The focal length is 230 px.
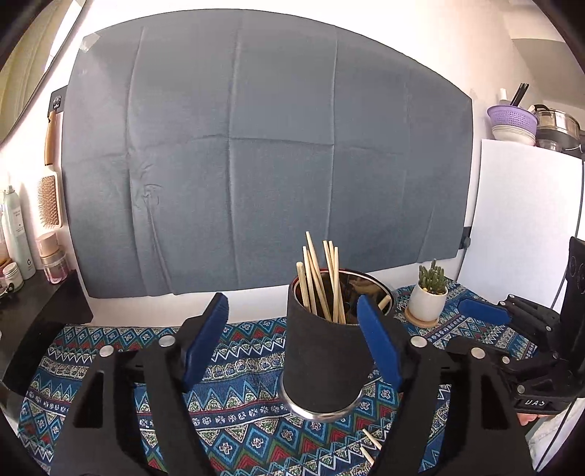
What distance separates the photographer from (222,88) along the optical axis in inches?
12.99

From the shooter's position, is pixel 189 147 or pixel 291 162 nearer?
pixel 189 147

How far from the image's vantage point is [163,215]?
14.74 inches

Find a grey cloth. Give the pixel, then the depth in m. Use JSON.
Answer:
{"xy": [256, 146], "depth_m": 0.386}

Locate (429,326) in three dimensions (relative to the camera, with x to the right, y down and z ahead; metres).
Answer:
(0.279, 0.177, 0.369)

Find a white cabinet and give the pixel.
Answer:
(526,204)

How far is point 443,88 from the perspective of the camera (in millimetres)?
463

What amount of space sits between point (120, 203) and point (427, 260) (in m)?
0.861

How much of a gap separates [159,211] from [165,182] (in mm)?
57

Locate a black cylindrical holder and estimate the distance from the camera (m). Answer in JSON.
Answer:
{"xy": [323, 351], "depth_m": 0.178}

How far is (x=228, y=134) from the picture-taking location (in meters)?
0.363

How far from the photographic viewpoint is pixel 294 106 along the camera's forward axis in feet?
1.250

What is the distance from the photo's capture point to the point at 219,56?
30.3cm

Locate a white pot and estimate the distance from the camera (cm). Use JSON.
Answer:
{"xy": [427, 296], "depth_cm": 36.5}

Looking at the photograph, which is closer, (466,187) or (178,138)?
(178,138)

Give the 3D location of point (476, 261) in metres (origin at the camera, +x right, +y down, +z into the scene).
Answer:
(0.746, 0.090, 0.675)

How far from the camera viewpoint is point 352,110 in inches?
16.37

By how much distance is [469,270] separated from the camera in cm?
71.1

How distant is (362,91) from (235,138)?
0.993 feet

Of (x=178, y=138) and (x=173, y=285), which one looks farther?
(x=173, y=285)

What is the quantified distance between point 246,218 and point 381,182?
319 millimetres
